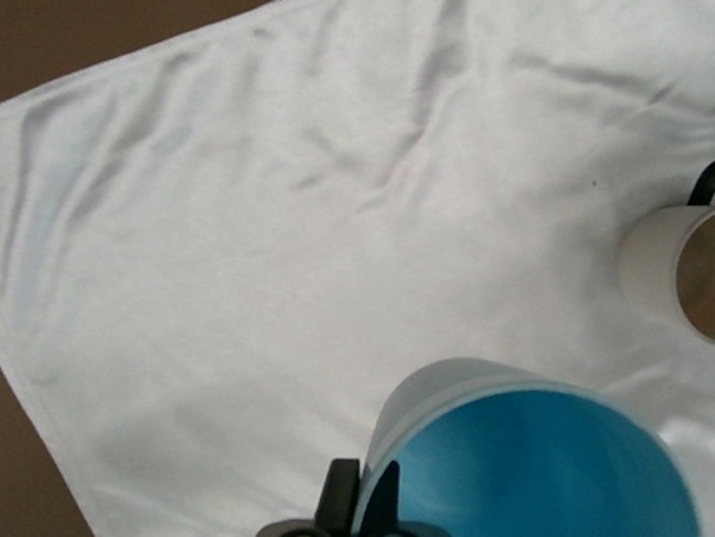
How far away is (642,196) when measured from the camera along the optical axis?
17.63 inches

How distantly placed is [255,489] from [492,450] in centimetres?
30.3

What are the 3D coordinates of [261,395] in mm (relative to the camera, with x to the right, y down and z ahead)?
(-69, 93, 456)

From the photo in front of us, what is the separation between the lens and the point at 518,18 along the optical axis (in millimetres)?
433

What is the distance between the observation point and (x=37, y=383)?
45.2cm

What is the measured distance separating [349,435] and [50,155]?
0.944ft

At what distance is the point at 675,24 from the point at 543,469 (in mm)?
383

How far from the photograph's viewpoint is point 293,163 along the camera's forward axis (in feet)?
1.444

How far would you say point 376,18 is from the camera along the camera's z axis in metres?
0.431

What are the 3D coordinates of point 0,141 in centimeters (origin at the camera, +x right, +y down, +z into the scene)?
(-24.1, -8.6, 43.5)

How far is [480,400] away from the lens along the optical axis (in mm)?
205

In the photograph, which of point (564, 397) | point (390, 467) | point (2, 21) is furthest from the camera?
point (2, 21)

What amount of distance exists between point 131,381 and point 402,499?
30.7 cm

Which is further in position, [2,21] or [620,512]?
[2,21]

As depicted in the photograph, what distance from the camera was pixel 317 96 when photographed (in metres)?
0.436

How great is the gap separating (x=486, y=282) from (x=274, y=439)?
194 millimetres

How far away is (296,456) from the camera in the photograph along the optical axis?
46.1 cm

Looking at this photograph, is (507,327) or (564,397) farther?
(507,327)

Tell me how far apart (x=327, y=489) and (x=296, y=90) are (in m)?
0.342

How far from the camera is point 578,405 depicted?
180mm

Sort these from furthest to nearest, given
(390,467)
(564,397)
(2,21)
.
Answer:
(2,21), (564,397), (390,467)

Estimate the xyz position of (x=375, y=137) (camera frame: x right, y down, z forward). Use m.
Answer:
(0.013, -0.092, 0.439)
